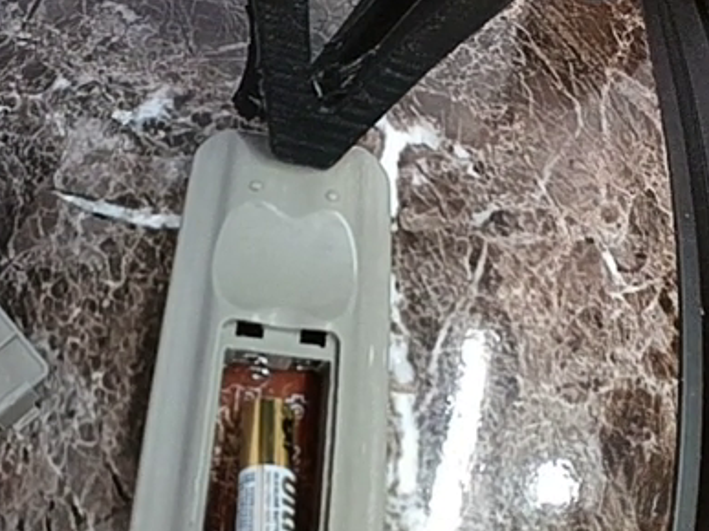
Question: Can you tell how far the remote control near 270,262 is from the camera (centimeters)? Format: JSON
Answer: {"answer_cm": 12.9}

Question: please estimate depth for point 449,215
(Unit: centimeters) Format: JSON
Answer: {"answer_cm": 17.4}

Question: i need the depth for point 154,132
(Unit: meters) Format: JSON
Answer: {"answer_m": 0.166}

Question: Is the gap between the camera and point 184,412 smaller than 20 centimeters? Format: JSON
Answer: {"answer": true}

